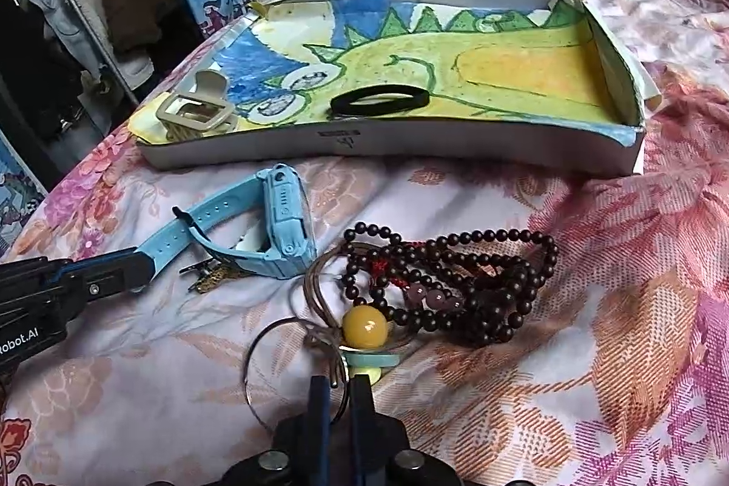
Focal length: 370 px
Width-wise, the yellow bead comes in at 17 mm.
